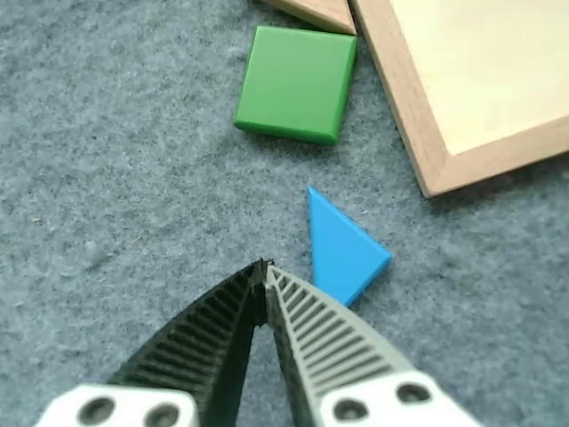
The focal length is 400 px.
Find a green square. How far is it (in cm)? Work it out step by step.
Location: (299, 68)
Opposite edges: (285, 136), (305, 30)
Size in pixels = √((305 − 285)² + (136 − 30)²) = 108 px
Actual size ≈ 3.5 cm
Distance = focal length × actual size ÷ size in pixels = 400 × 3.5 ÷ 108 = 13.0 cm
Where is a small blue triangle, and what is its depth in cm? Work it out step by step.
Location: (348, 258)
Opposite edges: (313, 267), (351, 222)
Size in pixels = √((351 − 313)² + (267 − 222)²) = 59 px
Actual size ≈ 1.9 cm
Distance = focal length × actual size ÷ size in pixels = 400 × 1.9 ÷ 59 = 12.9 cm
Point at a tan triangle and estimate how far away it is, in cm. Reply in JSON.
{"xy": [331, 15], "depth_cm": 13.2}
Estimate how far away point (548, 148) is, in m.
0.119
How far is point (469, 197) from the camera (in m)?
0.130
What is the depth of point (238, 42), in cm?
14.7
